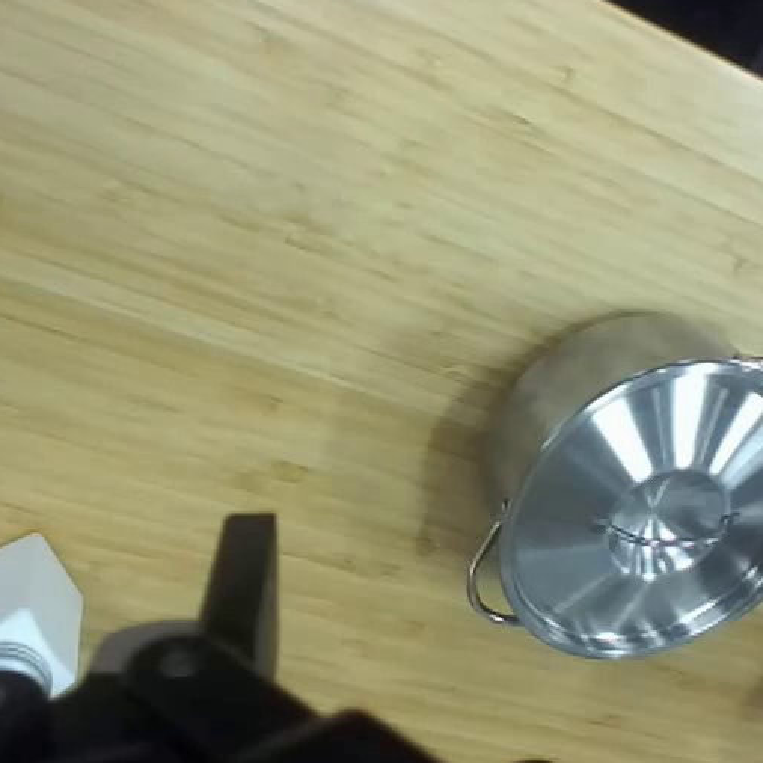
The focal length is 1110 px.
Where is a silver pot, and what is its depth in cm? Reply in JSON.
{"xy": [658, 444], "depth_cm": 36.8}
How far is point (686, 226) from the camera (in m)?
0.40
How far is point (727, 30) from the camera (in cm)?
116.4
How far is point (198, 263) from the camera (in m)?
0.37
